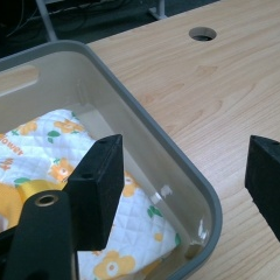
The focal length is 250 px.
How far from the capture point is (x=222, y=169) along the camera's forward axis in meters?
0.270

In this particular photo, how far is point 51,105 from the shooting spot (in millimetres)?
322

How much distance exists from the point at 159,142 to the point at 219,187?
3.98 inches

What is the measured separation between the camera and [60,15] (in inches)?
68.43

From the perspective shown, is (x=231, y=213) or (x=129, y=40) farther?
(x=129, y=40)

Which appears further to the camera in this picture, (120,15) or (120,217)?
(120,15)

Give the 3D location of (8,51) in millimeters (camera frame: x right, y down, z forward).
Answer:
(-770, -520, 1545)

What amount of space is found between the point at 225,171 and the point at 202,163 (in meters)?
0.027

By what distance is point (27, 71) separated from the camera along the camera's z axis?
11.35 inches

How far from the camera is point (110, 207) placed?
3.29 inches

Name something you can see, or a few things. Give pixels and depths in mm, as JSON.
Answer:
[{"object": "garment", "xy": [58, 175], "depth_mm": 251}]

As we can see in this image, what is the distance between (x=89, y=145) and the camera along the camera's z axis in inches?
9.89

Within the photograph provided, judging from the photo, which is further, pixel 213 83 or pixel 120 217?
pixel 213 83

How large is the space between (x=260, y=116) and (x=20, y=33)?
1757 mm

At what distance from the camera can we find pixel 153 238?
196 mm

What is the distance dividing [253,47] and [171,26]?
0.499ft

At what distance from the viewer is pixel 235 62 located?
15.02 inches

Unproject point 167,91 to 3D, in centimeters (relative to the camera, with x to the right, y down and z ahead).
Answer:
(3.9, -6.8, 35.1)
